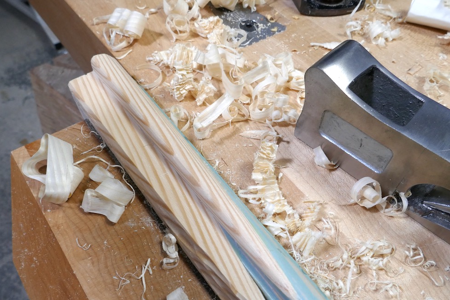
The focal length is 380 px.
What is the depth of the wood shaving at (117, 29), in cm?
27.5
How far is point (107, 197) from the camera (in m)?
0.20
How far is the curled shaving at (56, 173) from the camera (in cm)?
20.6
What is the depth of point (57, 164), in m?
0.20
